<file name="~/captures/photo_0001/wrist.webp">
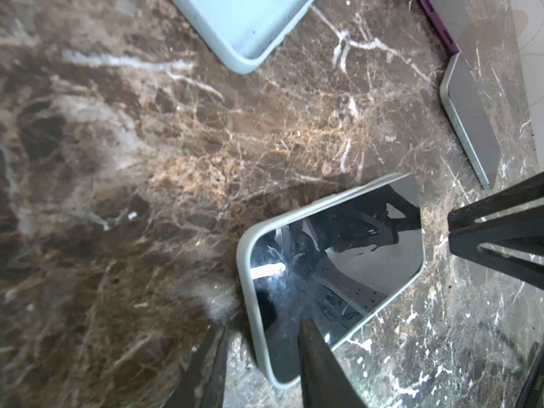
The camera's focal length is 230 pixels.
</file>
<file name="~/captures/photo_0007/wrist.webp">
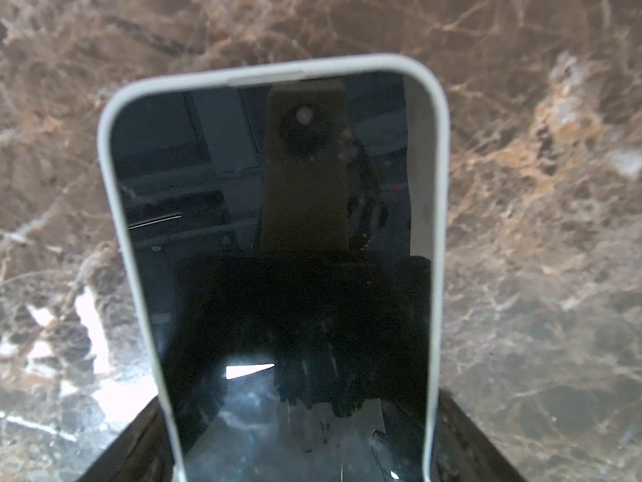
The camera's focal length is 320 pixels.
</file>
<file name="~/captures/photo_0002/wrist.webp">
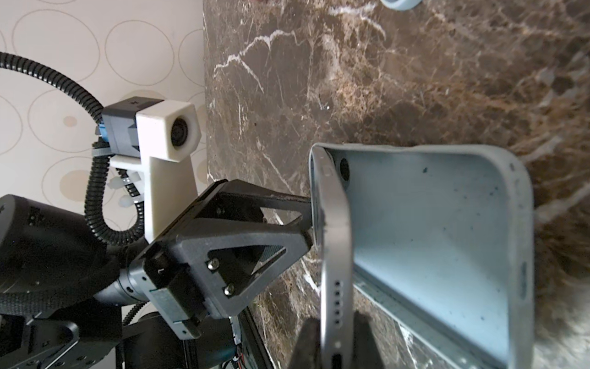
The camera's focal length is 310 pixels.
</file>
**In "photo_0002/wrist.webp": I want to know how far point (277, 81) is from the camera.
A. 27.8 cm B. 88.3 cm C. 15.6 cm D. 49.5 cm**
A. 27.8 cm

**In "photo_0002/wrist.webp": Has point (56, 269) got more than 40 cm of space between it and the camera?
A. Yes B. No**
B. No

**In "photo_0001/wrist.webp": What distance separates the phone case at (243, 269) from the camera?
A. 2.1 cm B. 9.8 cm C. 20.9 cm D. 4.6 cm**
B. 9.8 cm

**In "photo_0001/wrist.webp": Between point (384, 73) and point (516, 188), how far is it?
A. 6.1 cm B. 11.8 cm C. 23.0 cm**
B. 11.8 cm

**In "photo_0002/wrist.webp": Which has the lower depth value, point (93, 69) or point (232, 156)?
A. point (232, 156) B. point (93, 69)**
A. point (232, 156)

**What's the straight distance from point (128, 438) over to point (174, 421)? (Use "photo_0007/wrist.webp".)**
1.2 cm.

